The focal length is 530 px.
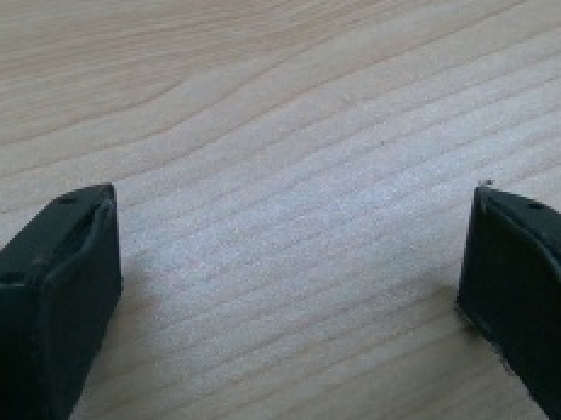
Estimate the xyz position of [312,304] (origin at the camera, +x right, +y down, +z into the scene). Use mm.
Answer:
(6, 20, 114)

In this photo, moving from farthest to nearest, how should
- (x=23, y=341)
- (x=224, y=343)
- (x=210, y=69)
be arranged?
(x=210, y=69), (x=224, y=343), (x=23, y=341)

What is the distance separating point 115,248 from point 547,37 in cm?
13.4

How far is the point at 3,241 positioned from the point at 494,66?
0.132 meters

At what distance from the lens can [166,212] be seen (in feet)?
0.392

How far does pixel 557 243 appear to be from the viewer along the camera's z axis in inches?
2.91

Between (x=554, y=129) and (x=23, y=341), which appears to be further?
(x=554, y=129)

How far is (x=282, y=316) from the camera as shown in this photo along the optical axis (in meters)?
0.113

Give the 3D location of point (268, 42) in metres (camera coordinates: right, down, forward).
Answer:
(-0.004, -0.046, 0.143)

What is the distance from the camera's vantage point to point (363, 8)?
0.495ft

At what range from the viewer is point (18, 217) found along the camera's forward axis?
115 mm

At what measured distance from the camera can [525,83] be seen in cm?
14.5

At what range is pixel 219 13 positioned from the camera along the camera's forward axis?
14.6 centimetres

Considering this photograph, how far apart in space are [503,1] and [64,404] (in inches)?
6.14

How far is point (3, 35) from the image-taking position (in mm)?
136

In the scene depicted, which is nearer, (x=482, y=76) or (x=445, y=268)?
(x=445, y=268)

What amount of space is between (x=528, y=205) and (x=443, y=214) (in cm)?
4.0

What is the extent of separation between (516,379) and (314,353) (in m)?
0.041

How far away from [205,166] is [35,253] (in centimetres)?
6.2

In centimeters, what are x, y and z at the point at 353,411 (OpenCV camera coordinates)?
(1.4, 4.0, 10.6)

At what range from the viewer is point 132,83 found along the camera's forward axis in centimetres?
13.3

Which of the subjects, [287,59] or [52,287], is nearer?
[52,287]

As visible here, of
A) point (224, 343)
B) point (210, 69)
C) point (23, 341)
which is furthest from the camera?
point (210, 69)
